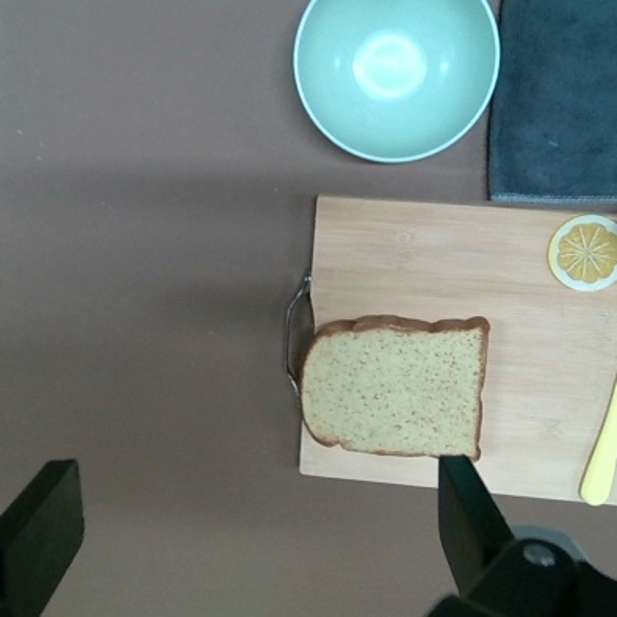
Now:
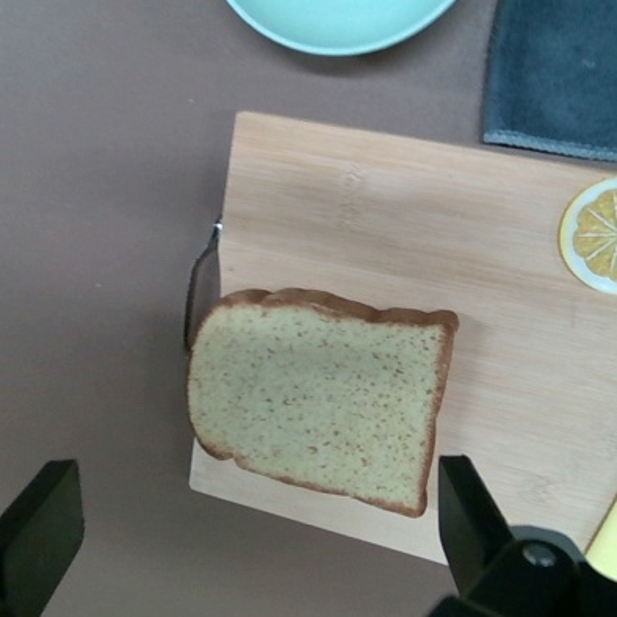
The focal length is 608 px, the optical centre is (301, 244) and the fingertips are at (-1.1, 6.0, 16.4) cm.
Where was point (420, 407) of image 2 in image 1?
[470, 385]
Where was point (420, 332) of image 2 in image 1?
[466, 334]
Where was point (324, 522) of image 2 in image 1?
[407, 479]
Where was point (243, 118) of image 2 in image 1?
[323, 201]
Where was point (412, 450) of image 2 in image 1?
[468, 415]
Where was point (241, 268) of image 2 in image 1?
[329, 306]
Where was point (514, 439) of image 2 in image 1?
[532, 397]
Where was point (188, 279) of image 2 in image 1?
[285, 318]
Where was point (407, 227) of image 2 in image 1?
[446, 264]
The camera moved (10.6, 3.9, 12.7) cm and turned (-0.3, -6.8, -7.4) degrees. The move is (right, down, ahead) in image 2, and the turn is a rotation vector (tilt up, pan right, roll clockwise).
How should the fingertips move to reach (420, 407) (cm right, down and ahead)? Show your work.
In image 1: (470, 385)
Lens distortion: small
With the camera's turn undone = (470, 385) rotated by (0.3, 6.8, 7.4) degrees = (530, 413)
Shift in x = 530 - 420 = 110 px
Pixels from centre = 530 - 301 = 229 px
Depth = (focal length × move right - pixels from centre × move ahead) / shift = (608 × 10.6 - 229 × 12.7) / 110 = (6444.8 - 2908.3) / 110 = 3536.5 / 110 = 32.1 cm
Right of the camera = (x - centre x) × depth / focal length = (420 - 301) × 32.1 / 608 = 6.3 cm
Down from the camera = (y - centre y) × depth / focal length = (407 - 244) × 32.1 / 608 = 8.6 cm
From the fingertips = (right, down, depth) - fingertips = (6.3, 8.6, 32.1) - (-1.1, 6.0, 16.4) = (7.4, 2.6, 15.7) cm
Would the fingertips close on that exact spot? no
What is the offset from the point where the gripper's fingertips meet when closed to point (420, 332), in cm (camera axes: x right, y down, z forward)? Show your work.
In image 1: (466, 334)
Lens distortion: small
With the camera's turn undone = (466, 334) rotated by (0.3, 6.8, 7.4) degrees = (533, 360)
Shift in x = 533 - 420 = 113 px
Pixels from centre = 533 - 301 = 232 px
Depth = (focal length × move right - pixels from centre × move ahead) / shift = (608 × 10.6 - 232 × 12.7) / 113 = (6444.8 - 2946.4) / 113 = 3498.4 / 113 = 31.0 cm
Right of the camera = (x - centre x) × depth / focal length = (420 - 301) × 31.0 / 608 = 6.1 cm
Down from the camera = (y - centre y) × depth / focal length = (332 - 244) × 31.0 / 608 = 4.5 cm
From the fingertips = (right, down, depth) - fingertips = (6.1, 4.5, 31.0) - (-1.1, 6.0, 16.4) = (7.2, -1.5, 14.6) cm
Would the fingertips close on that exact spot? no
